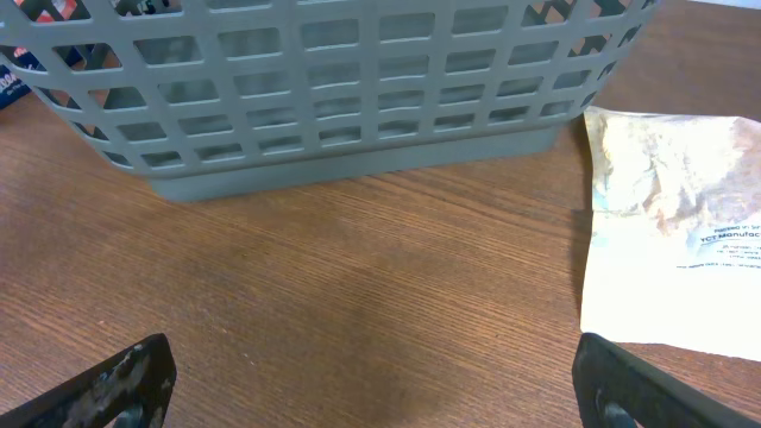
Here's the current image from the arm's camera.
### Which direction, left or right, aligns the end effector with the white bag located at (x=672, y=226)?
The white bag located at (x=672, y=226)? right.

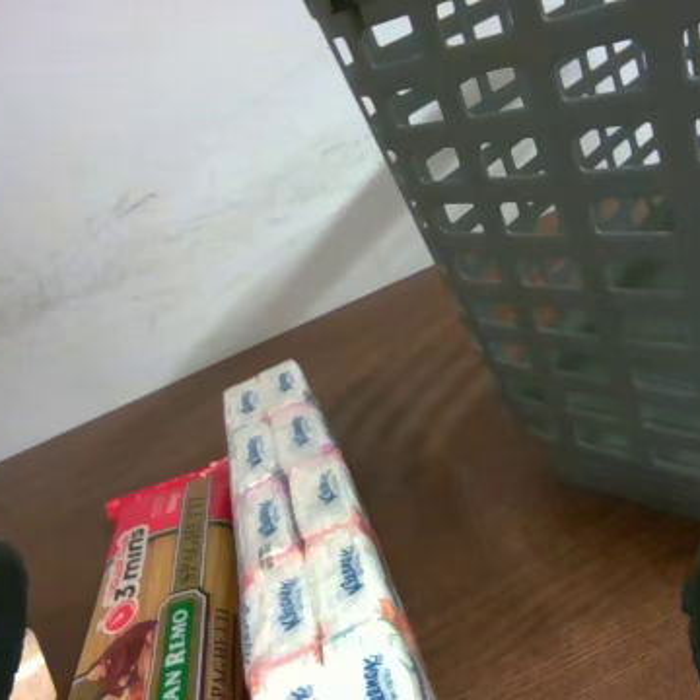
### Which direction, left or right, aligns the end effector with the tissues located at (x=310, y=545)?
The tissues located at (x=310, y=545)? left.

